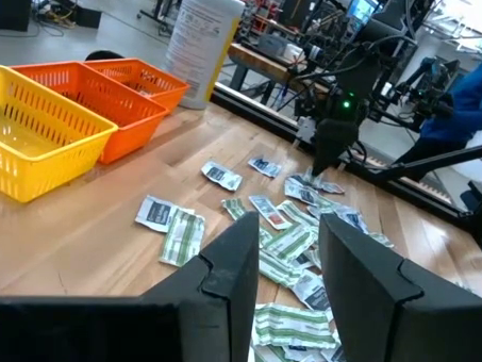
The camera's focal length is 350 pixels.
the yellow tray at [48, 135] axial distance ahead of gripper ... 27.4 cm
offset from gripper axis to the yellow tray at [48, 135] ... Left by 24.5 cm; down by 3.3 cm
